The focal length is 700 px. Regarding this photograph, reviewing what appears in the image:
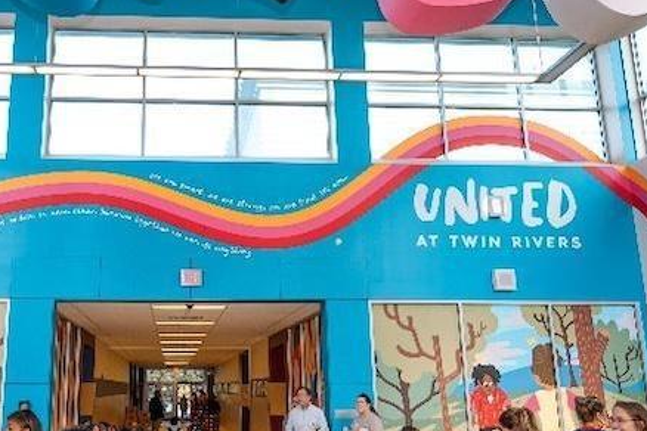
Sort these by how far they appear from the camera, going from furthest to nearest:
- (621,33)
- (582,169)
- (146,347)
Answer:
(146,347) > (582,169) > (621,33)

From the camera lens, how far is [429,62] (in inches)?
427

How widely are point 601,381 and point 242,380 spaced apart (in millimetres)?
12414

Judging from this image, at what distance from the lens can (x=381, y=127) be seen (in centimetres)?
1036

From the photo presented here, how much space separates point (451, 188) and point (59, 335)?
5916mm

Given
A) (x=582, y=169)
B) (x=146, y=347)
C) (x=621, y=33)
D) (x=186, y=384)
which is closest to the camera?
(x=621, y=33)

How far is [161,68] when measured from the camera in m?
6.74

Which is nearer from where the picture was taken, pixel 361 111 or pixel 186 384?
pixel 361 111

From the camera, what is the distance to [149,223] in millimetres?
9200

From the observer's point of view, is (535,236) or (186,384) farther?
(186,384)

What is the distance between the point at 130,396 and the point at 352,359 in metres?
15.9

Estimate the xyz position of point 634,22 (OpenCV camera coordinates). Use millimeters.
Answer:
(1375, -871, 3358)

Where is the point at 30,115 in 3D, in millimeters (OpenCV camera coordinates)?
(-4080, -1379, 9266)

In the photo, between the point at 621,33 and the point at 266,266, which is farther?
the point at 266,266

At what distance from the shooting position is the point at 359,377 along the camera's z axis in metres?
9.25

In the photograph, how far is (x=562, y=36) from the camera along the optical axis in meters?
11.3

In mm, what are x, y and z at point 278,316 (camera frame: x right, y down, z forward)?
(-774, 1611, 11173)

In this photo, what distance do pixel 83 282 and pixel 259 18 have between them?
15.3ft

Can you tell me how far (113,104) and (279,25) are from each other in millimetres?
2795

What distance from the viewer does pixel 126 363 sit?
22086 millimetres

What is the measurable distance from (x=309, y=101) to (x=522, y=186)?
3.24 meters

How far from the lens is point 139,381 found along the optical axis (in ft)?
85.4

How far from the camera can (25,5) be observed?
3555 millimetres
